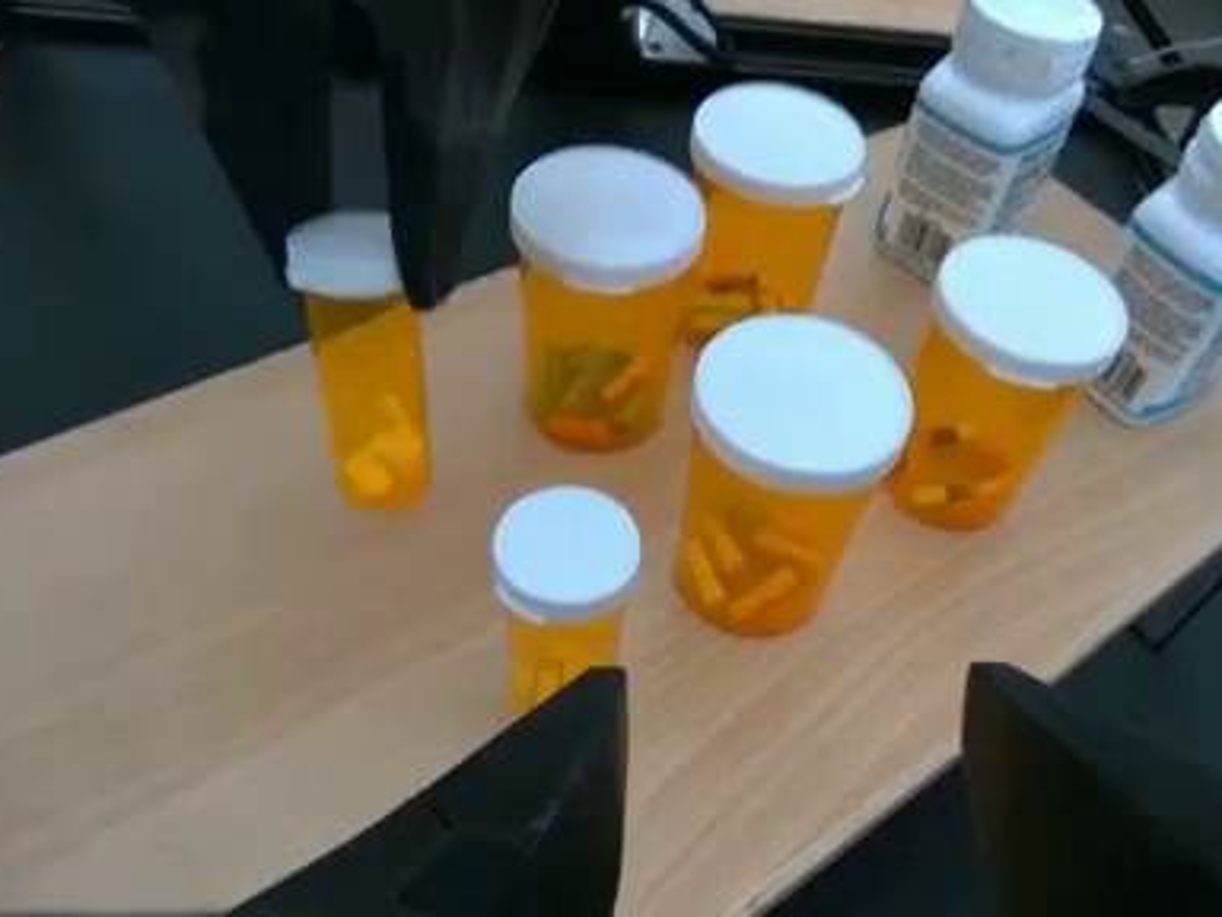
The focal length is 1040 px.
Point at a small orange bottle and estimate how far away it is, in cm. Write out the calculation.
Pixel: (564, 587)
Edges: (502, 604), (634, 588)
Span in pixels = √((634 − 502)² + (604 − 588)²) = 133 px
Real span ≈ 2.4 cm
Distance from the camera = focal length × real span ÷ span in pixels = 1040 × 2.4 ÷ 133 = 18.8 cm
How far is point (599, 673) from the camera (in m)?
0.103
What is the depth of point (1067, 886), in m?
0.083
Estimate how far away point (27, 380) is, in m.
0.456
